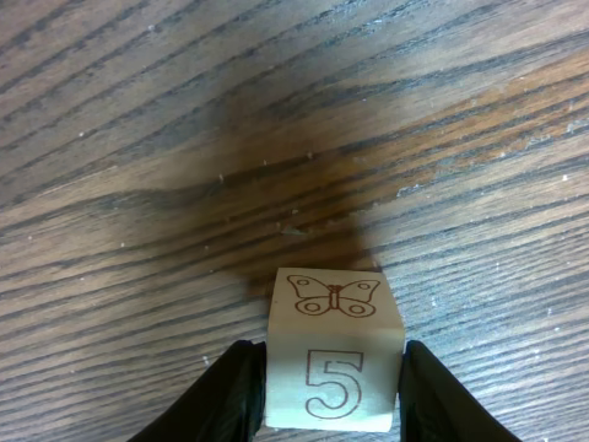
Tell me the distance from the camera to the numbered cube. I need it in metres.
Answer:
0.087 meters
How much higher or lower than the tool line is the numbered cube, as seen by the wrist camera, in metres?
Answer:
0.010 meters up
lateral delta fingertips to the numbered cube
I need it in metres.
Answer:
0.005 meters right
